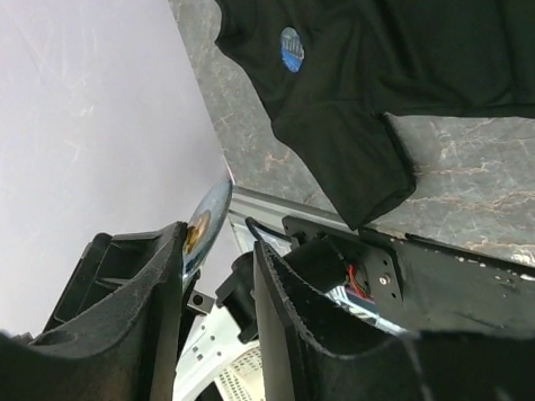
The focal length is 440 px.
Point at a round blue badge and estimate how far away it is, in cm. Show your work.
Position in the image: (292, 48)
Opposite edges: (292, 28), (292, 71)
Size in pixels = 71 - 28 = 43 px
Real size: about 4.1 cm
Depth = focal length * real size / size in pixels = 440 * 4.1 / 43 = 42.0 cm
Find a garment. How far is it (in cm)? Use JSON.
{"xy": [422, 15], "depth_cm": 29.8}
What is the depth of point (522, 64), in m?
0.257
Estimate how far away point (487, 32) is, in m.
0.266
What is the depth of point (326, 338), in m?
0.068
